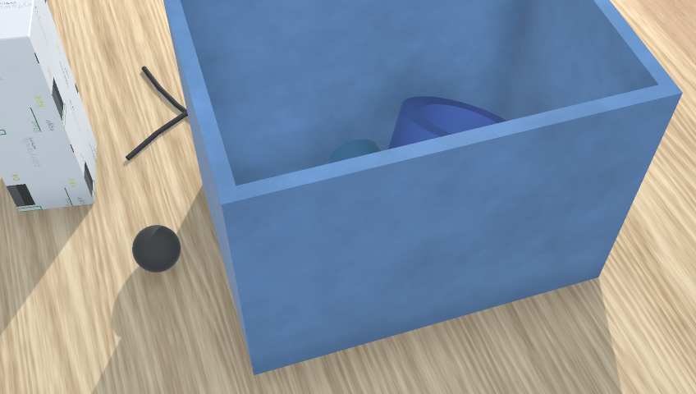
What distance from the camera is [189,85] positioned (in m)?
0.531

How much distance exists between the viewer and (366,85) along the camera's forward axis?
71.4cm

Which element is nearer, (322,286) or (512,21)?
(322,286)

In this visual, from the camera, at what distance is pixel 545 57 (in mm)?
678

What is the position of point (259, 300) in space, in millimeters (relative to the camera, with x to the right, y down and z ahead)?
(-60, 70, 564)

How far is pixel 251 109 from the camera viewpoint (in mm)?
693

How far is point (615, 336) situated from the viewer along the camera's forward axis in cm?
66.9

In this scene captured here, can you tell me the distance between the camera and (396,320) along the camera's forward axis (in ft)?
2.131

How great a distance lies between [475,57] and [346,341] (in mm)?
273

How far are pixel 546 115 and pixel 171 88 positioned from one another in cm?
44.6

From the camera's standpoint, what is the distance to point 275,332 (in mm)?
605

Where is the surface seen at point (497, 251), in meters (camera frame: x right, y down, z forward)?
(0.111, 0.040, 0.615)

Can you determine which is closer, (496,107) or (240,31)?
(240,31)

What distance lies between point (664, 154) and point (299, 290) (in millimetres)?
411

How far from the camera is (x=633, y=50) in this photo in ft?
1.816

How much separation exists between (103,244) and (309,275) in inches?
9.76

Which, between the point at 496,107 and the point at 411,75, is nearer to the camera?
the point at 411,75
